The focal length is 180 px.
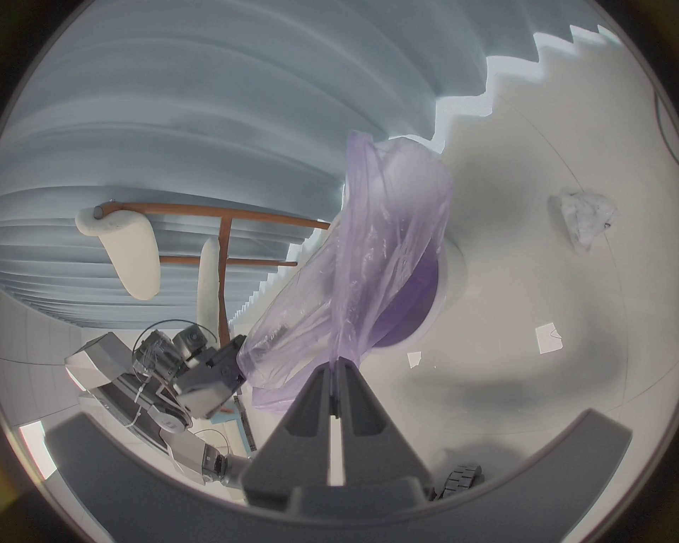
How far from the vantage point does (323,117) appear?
32.1 centimetres

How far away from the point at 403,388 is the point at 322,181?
0.65 m

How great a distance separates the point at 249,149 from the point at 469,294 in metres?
0.61

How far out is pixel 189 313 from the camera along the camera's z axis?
1488 mm

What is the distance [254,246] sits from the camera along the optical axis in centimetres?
79.6

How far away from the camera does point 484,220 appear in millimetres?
308

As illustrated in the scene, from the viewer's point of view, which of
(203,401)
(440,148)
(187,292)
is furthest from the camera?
(187,292)

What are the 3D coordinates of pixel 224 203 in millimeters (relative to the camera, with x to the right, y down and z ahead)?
(-299, -182, 417)

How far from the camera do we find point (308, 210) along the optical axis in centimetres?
54.7

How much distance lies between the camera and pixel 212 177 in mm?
355

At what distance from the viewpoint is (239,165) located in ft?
1.27

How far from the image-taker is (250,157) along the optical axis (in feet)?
1.29

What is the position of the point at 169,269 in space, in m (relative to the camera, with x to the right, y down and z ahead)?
(-0.853, -0.020, 0.718)

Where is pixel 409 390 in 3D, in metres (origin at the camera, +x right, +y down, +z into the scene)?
(0.189, 0.311, 0.418)

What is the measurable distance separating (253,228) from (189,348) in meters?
0.51

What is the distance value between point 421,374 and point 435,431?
169 millimetres

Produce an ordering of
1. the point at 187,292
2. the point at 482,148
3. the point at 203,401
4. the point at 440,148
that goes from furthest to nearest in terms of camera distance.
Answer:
1. the point at 187,292
2. the point at 440,148
3. the point at 482,148
4. the point at 203,401

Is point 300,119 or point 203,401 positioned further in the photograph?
point 300,119

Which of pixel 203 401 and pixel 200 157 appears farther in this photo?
pixel 200 157

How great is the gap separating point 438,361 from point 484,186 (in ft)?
1.32

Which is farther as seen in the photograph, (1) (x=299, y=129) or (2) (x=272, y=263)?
(2) (x=272, y=263)

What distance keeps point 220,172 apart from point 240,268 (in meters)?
0.48

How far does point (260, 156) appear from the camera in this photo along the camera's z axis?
40.5 cm
